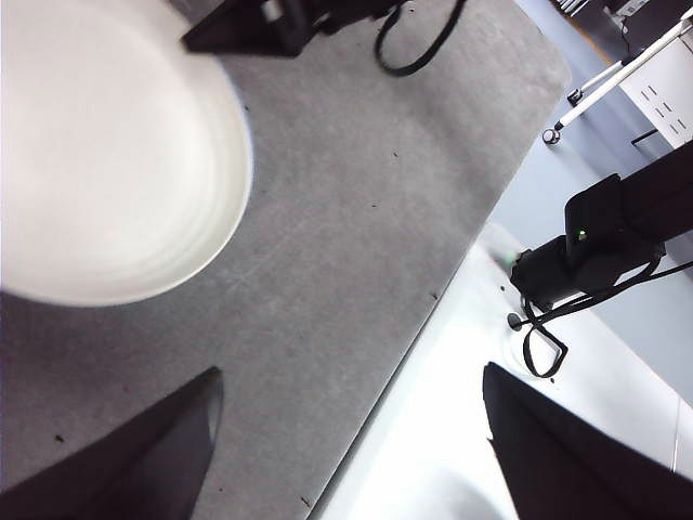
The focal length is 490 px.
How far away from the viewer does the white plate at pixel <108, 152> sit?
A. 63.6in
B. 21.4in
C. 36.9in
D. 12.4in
D. 12.4in
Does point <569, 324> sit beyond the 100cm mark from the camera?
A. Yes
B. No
B. No
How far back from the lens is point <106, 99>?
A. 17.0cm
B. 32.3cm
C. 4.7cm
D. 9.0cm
B. 32.3cm
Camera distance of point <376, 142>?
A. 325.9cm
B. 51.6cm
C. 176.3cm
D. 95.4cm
B. 51.6cm
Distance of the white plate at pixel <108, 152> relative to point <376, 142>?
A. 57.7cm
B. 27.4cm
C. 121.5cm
B. 27.4cm
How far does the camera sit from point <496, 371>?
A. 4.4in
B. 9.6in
A. 4.4in
